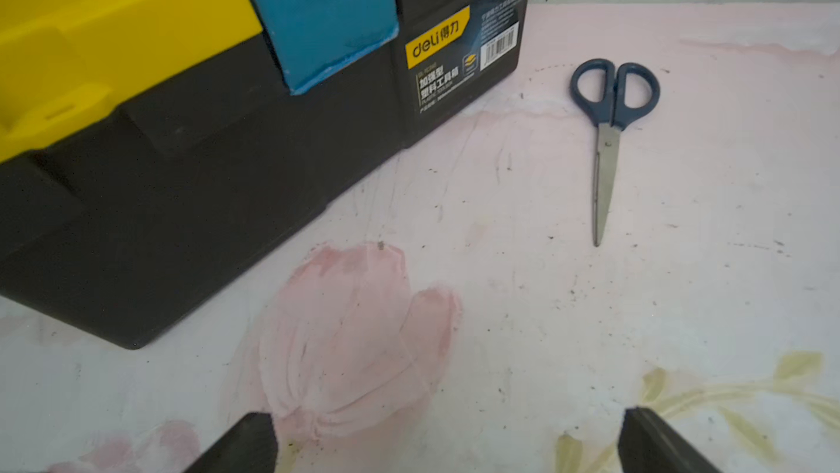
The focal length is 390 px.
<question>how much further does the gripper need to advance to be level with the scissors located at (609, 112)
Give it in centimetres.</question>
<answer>23.5 cm</answer>
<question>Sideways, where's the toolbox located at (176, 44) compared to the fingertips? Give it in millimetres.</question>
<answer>Left: 95 mm</answer>
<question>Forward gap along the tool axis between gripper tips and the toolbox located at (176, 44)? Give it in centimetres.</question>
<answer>8.6 cm</answer>
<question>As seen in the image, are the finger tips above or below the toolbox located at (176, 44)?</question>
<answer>Below</answer>
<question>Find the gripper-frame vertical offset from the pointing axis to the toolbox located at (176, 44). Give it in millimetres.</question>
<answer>Up: 74 mm</answer>
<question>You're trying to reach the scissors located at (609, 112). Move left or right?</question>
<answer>Right</answer>
